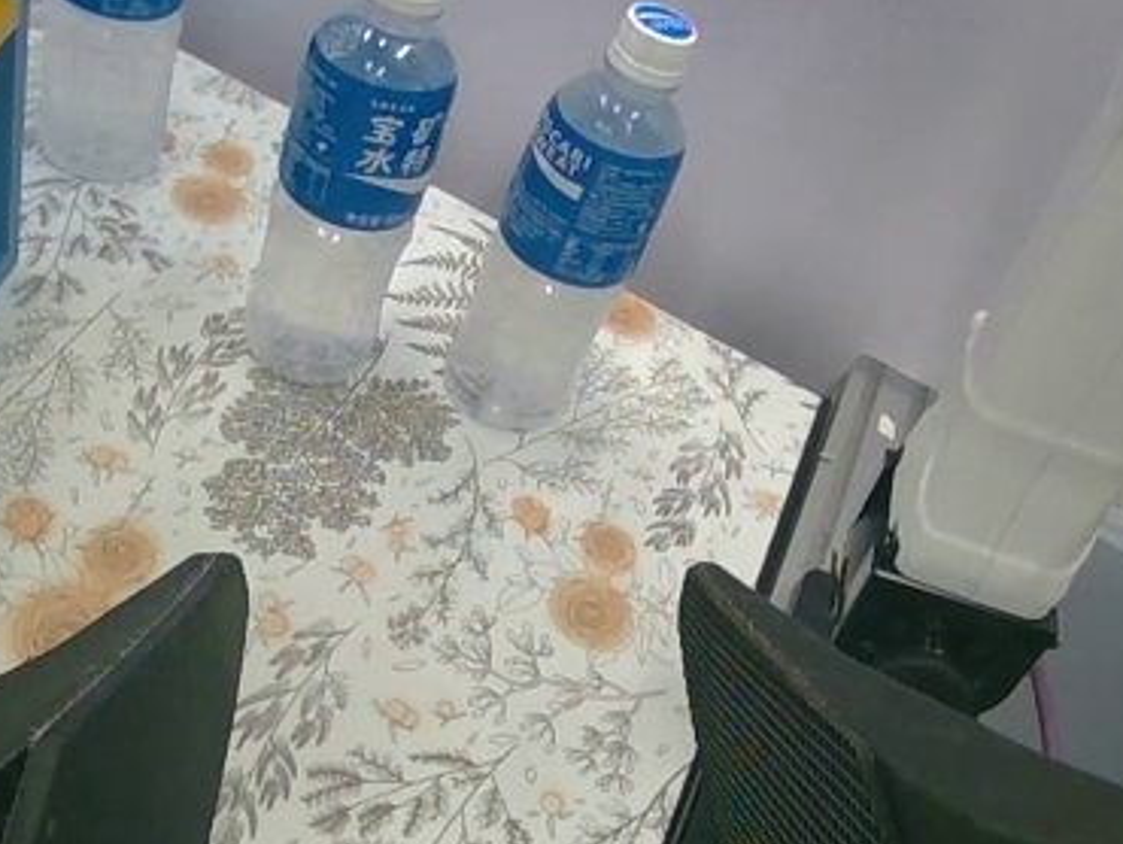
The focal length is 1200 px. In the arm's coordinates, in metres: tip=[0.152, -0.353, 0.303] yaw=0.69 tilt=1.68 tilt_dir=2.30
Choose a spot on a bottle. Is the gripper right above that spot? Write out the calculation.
Bottle: at (599, 165)
Going straight down, the gripper lands: below the picture
Gap right in the picture ~ 0.091 m
Gap up in the picture ~ 0.331 m
Picture right, in the arm's axes = (cos(yaw), sin(yaw)) = (cos(0.69), sin(0.69)) = (0.771, 0.637)
Picture up, in the arm's axes = (-sin(yaw), cos(yaw)) = (-0.637, 0.771)
Move = gap right * picture right + gap up * picture up = 0.091 * (0.771, 0.637) + 0.331 * (-0.637, 0.771) = (-0.141, 0.313) m
Target = tip + move = (0.152, -0.353) + (-0.141, 0.313) = (0.011, -0.040) m
Distance to move = sqrt((-0.141)**2 + 0.313**2) = 0.343 m
Lined up (within 0.02 m)? 0.343 >= 0.02, so no
